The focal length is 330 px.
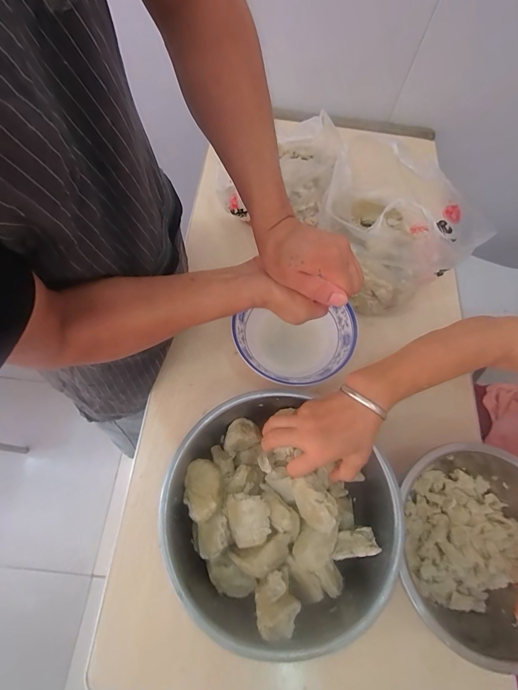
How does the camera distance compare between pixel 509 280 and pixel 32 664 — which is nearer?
pixel 509 280

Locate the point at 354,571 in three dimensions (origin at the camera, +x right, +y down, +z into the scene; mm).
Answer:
(120, 285, 413)

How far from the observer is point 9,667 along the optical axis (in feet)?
4.166

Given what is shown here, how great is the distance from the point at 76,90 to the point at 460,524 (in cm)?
63.6

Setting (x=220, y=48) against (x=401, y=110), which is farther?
(x=401, y=110)

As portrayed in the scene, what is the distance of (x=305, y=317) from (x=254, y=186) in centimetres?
14.7

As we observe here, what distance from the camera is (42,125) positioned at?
0.615 feet

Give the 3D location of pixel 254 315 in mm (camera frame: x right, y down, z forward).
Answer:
(-7, -50, 549)

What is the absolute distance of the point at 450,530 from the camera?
0.464m

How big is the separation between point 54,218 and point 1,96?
71 mm

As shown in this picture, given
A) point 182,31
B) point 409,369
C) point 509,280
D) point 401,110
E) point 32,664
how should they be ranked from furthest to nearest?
point 32,664
point 509,280
point 401,110
point 409,369
point 182,31

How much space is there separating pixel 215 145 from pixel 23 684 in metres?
1.936

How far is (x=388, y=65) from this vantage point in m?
0.782

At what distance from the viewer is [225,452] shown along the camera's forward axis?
471mm

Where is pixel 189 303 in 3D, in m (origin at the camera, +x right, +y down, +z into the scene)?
(-0.073, -0.043, 0.341)

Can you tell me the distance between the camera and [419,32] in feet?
2.358

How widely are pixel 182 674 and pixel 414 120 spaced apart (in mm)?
1157

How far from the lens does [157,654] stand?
0.405 meters

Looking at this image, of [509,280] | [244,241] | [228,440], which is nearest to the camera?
[228,440]

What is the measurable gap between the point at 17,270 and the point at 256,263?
0.224 m

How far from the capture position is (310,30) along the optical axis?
829 mm

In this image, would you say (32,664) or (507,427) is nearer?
(507,427)

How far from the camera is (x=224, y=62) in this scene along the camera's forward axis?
29.1 cm
